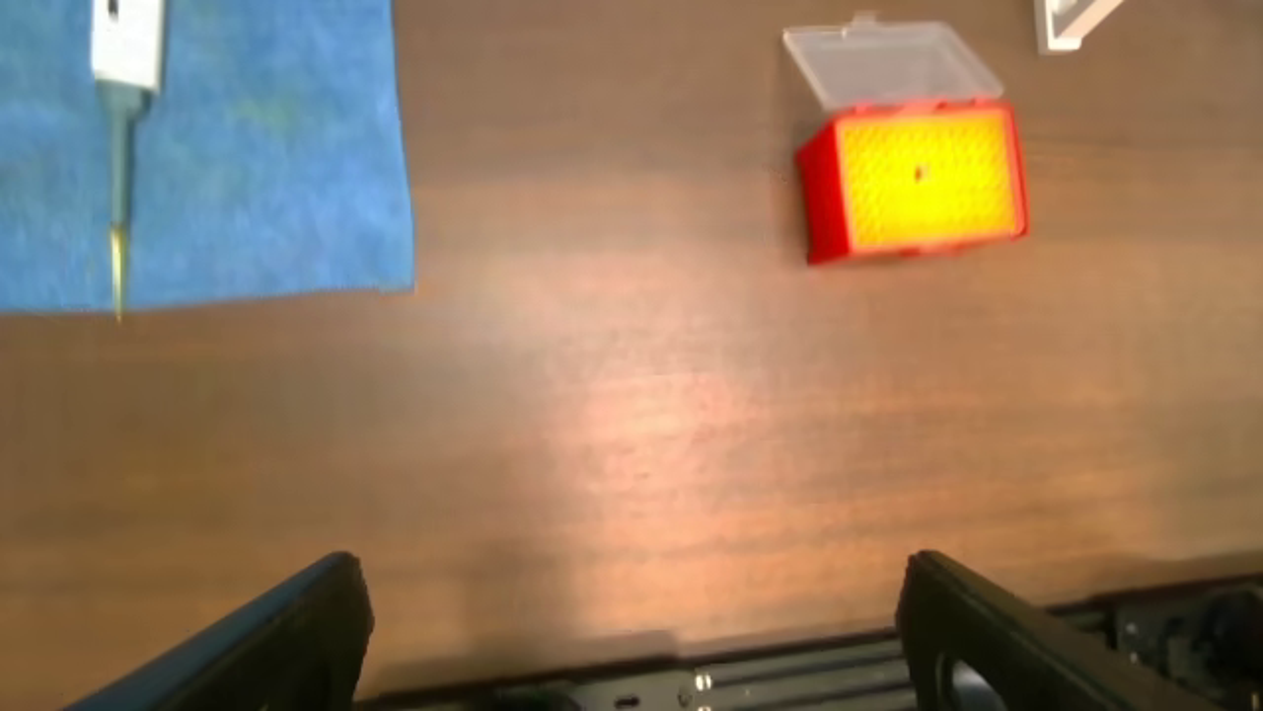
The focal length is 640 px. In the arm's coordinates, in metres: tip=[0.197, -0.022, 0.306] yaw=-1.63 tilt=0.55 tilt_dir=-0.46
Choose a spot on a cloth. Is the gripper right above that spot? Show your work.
Cloth: at (269, 194)
Going straight down, the gripper lands at: (534, 430)
Offset right in the image ≈ -0.164 m
Offset up in the image ≈ 0.143 m
Image right, in the arm's axes = (cos(yaw), sin(yaw)) = (cos(-1.63), sin(-1.63)) = (-0.059, -0.998)
Image up, in the arm's axes = (-sin(yaw), cos(yaw)) = (0.998, -0.059)
Move = offset right × image right + offset up × image up = -0.164 × (-0.059, -0.998) + 0.143 × (0.998, -0.059) = (0.152, 0.155) m
Target = tip + move = (0.197, -0.022) + (0.152, 0.155) = (0.349, 0.133) m
Length of the move = √(0.152² + 0.155²) = 0.217 m
Lined up (within 0.02 m)? 0.217 ≥ 0.02, so no
